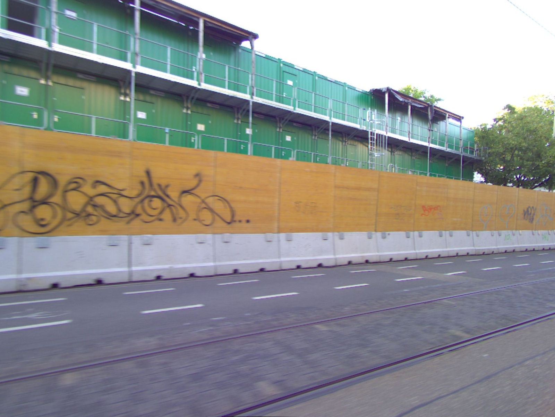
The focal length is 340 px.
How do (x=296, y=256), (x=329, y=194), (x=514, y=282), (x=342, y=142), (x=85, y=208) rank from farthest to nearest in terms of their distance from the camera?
(x=342, y=142), (x=329, y=194), (x=296, y=256), (x=514, y=282), (x=85, y=208)

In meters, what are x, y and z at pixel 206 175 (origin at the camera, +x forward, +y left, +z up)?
(8.42, 1.77, 0.80)

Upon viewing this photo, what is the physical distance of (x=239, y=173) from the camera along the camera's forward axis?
8.96 m

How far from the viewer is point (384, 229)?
12.3m

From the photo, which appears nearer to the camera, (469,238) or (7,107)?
(7,107)

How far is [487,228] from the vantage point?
1628 cm

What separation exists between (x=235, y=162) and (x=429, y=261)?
24.2ft

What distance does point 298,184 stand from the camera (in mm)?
10050

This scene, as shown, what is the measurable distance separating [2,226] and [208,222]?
4185 millimetres

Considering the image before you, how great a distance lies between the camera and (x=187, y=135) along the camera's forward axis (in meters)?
13.9

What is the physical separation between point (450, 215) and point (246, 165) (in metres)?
9.76

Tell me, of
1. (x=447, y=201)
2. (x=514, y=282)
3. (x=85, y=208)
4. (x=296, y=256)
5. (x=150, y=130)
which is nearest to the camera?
(x=85, y=208)

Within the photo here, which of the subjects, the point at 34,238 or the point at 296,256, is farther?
the point at 296,256

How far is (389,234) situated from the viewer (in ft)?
40.6

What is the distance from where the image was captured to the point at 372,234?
1190 centimetres

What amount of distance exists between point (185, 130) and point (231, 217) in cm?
642

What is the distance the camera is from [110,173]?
7168mm

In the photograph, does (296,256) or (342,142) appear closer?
(296,256)

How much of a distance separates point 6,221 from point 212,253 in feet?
14.1

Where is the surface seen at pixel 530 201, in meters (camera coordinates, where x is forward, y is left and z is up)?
(18.59, -13.13, 0.37)

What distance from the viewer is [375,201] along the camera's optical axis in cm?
1194

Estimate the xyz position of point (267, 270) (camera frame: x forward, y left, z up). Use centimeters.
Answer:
(926, 28, -162)

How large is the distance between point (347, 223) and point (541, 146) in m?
25.4
